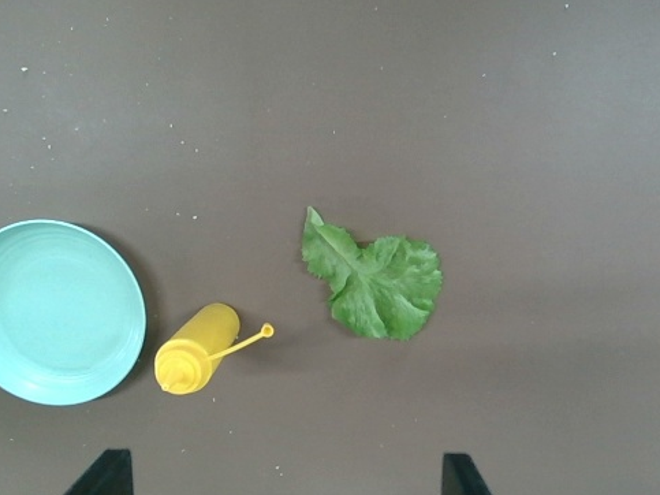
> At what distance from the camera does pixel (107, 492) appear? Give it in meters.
Depth: 0.129 meters.
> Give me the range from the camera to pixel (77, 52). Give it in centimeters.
53.5 centimeters from the camera.
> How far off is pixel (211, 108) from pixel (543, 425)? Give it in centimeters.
It's about 49.7 centimeters.
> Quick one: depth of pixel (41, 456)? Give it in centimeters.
Estimated at 58.7 centimeters.
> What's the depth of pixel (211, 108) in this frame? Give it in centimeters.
Pixel (211, 108) sits about 54.2 centimeters away.
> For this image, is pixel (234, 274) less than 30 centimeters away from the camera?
No.
